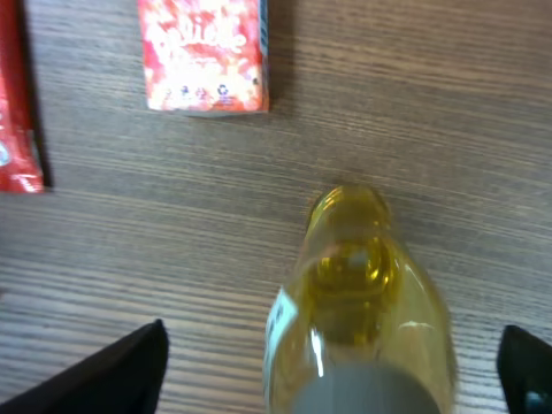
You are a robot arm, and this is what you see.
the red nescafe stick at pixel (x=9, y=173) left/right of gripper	left
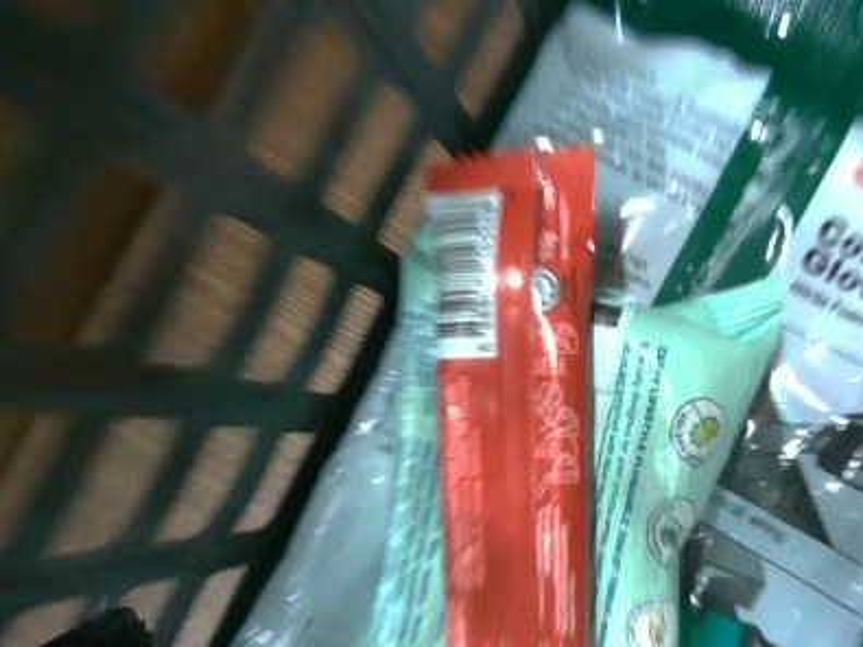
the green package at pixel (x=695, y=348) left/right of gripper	right
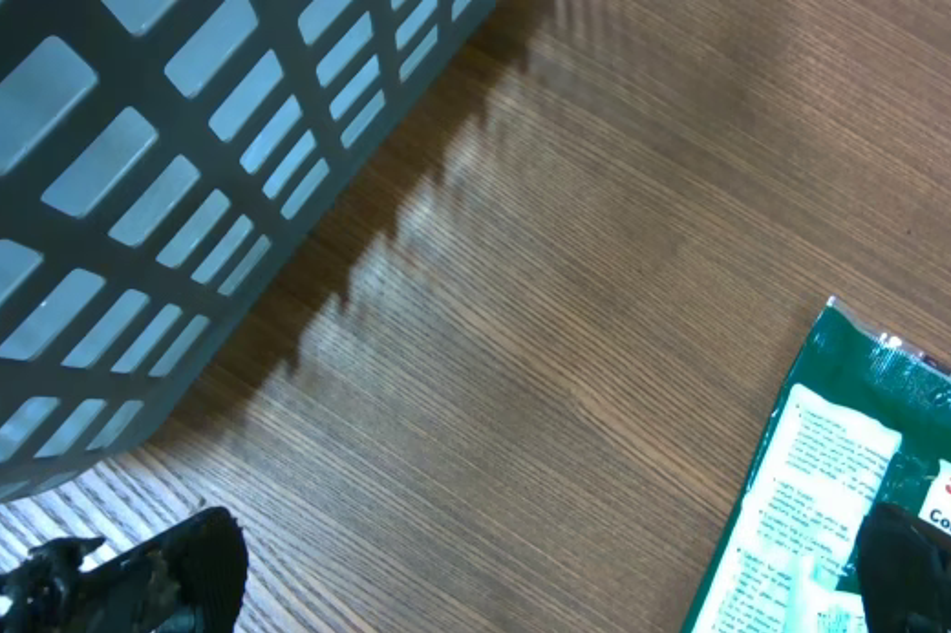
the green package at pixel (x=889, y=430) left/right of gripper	right
